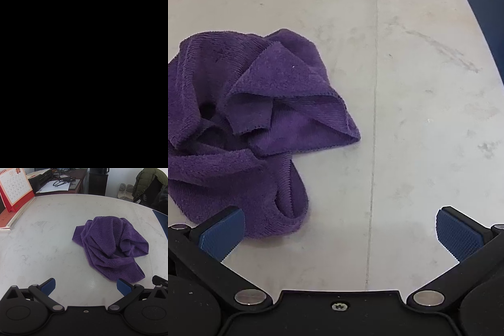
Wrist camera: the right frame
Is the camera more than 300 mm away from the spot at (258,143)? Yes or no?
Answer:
No.
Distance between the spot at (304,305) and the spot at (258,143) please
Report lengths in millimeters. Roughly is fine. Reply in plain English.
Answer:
Looks like 214 mm.
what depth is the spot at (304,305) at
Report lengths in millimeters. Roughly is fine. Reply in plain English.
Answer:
59 mm or so.
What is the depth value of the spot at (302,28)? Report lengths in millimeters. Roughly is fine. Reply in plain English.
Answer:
About 376 mm.
